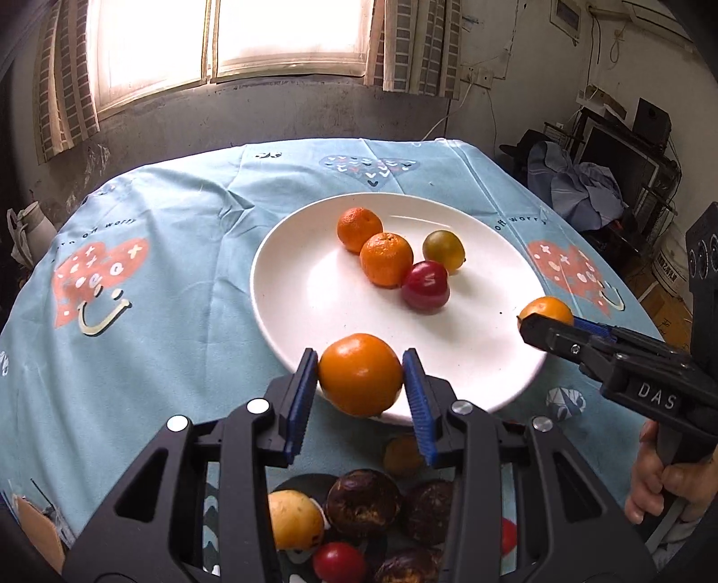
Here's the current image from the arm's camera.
A grasp on the orange requires a jaw opening of about 34mm.
Looking at the orange and the red fruit located at x=425, y=286, the camera sits closer to the orange.
The red fruit located at x=425, y=286 measures 38mm across.
Measured from the camera, the green-yellow fruit located at x=443, y=250 is 242mm away.
From the lens, the white plate is about 216mm away.
